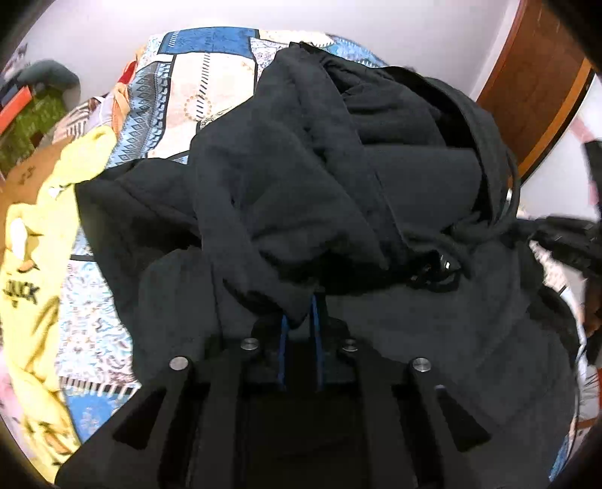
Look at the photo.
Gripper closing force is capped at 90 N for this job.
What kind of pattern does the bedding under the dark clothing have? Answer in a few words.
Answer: Patchwork-style print
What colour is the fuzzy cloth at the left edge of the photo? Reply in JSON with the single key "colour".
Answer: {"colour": "yellow"}
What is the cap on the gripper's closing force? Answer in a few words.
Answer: 90 N
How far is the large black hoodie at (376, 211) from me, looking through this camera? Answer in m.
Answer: 0.100m
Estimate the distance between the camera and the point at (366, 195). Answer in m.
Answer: 0.099m
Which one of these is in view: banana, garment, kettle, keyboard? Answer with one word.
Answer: Garment
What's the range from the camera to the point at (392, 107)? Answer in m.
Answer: 0.114m
